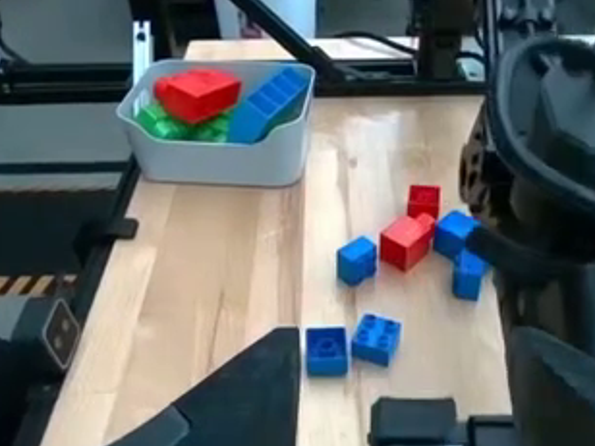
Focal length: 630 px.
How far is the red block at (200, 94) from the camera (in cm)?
66.9
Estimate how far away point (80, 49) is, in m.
2.854
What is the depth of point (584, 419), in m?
0.078
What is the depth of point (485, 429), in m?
0.239
